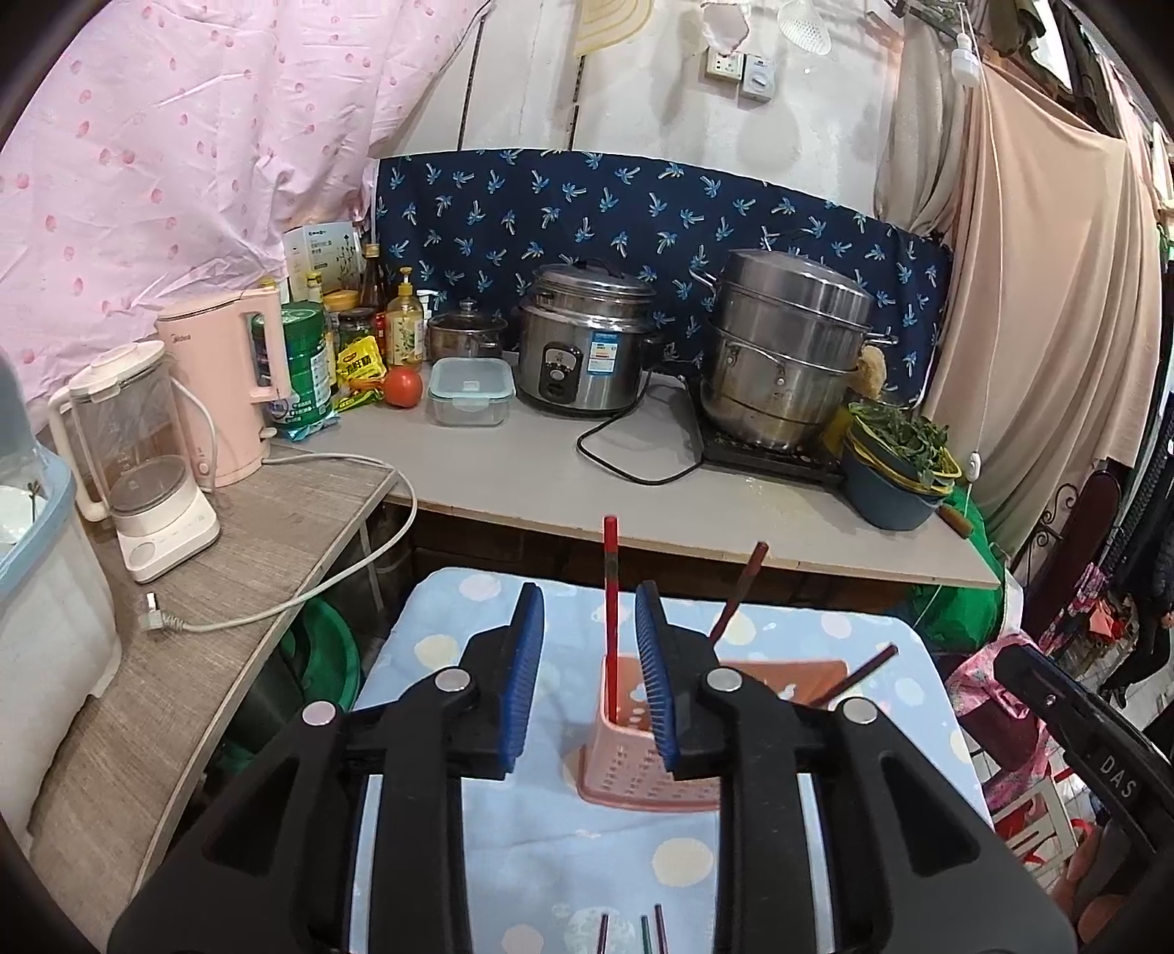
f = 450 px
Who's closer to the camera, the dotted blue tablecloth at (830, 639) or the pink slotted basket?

pink slotted basket

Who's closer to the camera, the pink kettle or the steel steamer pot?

pink kettle

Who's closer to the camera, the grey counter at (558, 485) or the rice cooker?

grey counter

